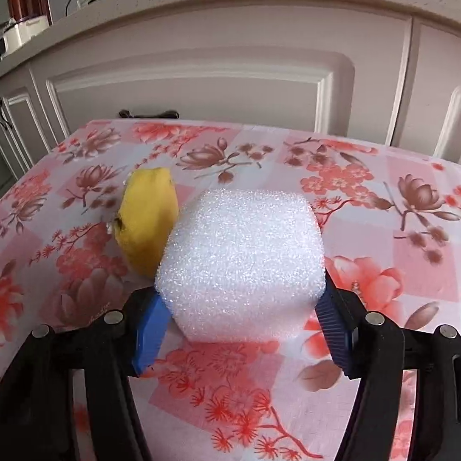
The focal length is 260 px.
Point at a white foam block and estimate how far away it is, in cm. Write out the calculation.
Location: (242, 258)
Edge pixels: (159, 265), (323, 265)
Apparent span = 323 − 159 = 164 px
True span ≈ 6.2 cm
Depth = focal length × true span ÷ apparent span = 260 × 6.2 ÷ 164 = 9.8 cm
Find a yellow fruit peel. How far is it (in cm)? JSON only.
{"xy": [147, 224], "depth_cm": 13.4}
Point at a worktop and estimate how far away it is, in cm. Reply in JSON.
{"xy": [434, 219], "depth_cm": 18.2}
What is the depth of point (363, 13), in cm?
19.5
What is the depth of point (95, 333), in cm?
6.6
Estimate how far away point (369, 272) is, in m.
0.157
